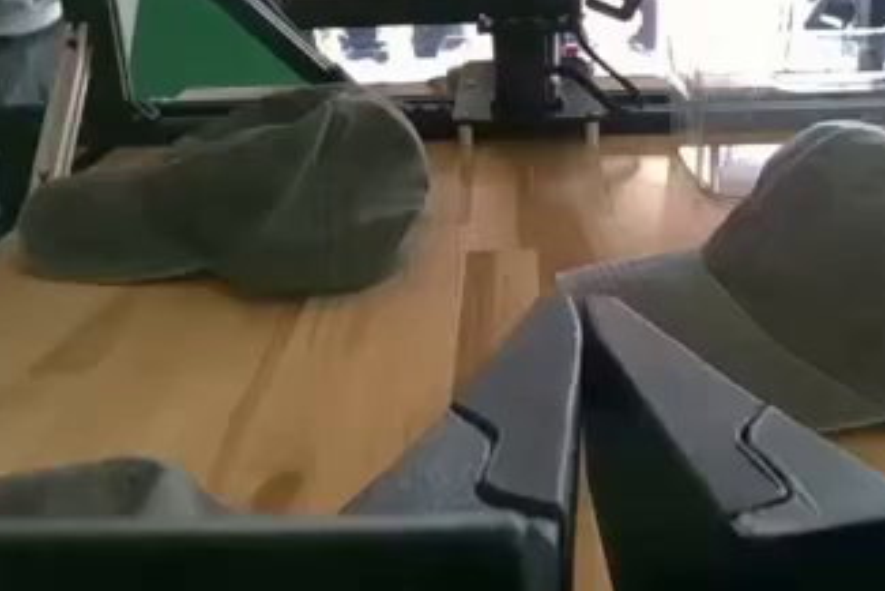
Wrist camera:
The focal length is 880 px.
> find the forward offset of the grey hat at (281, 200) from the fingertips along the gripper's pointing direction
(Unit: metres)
To be level with the grey hat at (281, 200), the gripper must still advance 0.377 metres.
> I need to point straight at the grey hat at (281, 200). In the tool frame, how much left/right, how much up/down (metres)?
To center the grey hat at (281, 200) on the tool axis, the gripper moves 0.141 metres left and 0.135 metres down.
